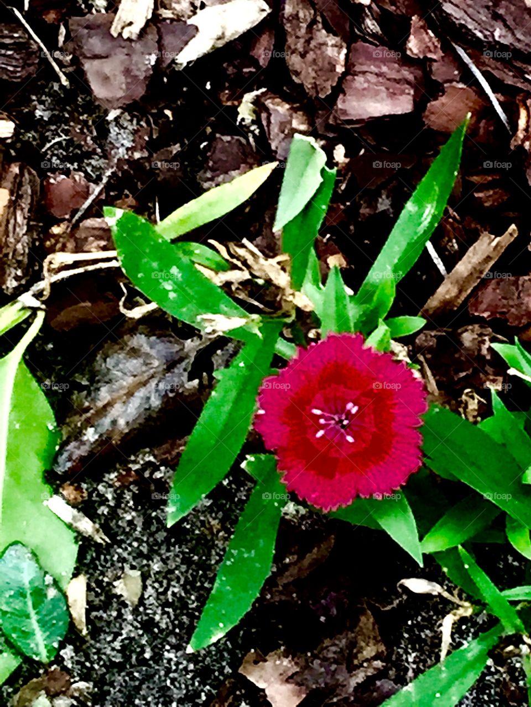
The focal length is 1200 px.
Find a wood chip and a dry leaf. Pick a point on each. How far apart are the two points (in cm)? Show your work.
Wood chip: at (468, 272), depth ≈ 30.6 cm
Dry leaf: at (75, 519), depth ≈ 30.4 cm
Difference across the image ≈ 11.8 cm
Depth difference = 30.6 − 30.4 = 0.2 cm
Straight-line distance = √(difference across the image² + depth difference²) = √(11.8² + 0.2²) = 11.8 cm
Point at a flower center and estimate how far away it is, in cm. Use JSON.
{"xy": [336, 421], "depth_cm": 25.4}
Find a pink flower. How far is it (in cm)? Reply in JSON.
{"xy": [343, 421], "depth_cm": 25.4}
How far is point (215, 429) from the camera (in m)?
0.280
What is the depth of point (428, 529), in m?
0.290
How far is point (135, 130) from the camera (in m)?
0.310
